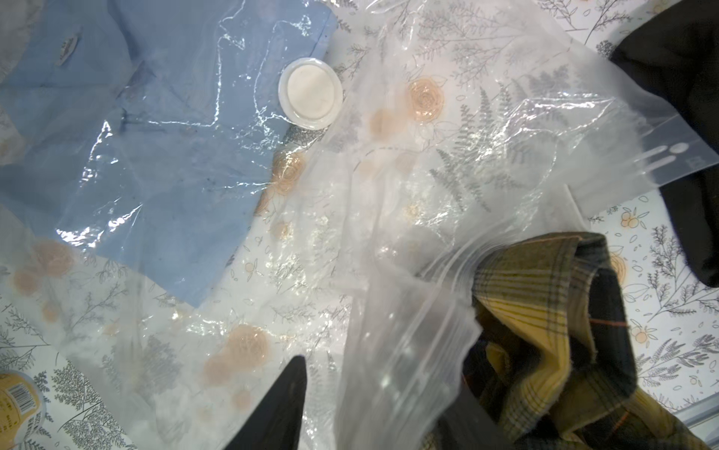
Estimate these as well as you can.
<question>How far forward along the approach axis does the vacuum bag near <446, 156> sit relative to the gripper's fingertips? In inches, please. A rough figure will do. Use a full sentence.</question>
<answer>Measured along the approach axis, the fingertips are short of the vacuum bag near <446, 156> by 7 in.</answer>
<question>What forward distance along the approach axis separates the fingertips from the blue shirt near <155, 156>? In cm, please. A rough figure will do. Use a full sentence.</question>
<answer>Projected onto the approach axis, the distance from the fingertips to the blue shirt near <155, 156> comes to 19 cm.</answer>
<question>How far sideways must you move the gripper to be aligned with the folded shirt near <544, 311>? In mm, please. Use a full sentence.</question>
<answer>To be in line with the folded shirt near <544, 311>, the fingertips should slide 94 mm right.</answer>
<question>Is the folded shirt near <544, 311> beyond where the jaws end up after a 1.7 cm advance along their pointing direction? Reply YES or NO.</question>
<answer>YES</answer>
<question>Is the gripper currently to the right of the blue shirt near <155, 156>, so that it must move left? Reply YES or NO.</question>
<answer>YES</answer>
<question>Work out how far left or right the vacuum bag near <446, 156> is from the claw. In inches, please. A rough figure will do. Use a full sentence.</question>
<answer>The lateral shift required before the jaws line up with the vacuum bag near <446, 156> is 3 in right.</answer>
